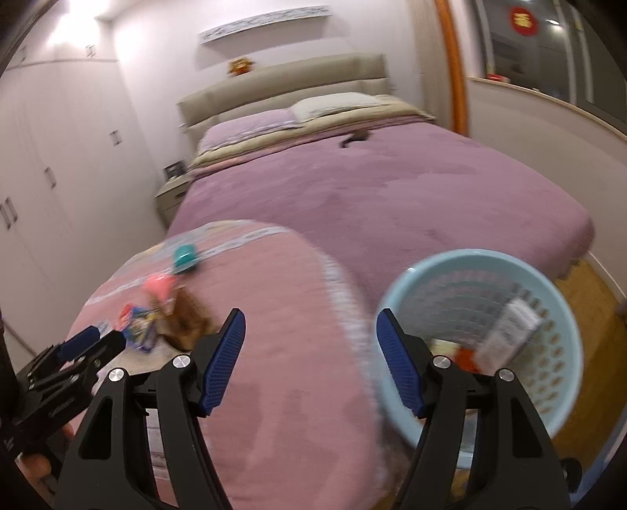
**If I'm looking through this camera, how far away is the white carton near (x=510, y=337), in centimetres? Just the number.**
23.4

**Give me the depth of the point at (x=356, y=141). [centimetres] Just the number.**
126.2

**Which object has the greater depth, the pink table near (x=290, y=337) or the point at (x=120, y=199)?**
point at (x=120, y=199)

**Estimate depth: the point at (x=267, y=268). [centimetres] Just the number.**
30.0

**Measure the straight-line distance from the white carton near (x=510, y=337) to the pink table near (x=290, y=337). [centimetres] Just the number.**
29.3

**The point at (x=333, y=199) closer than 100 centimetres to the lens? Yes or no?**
yes

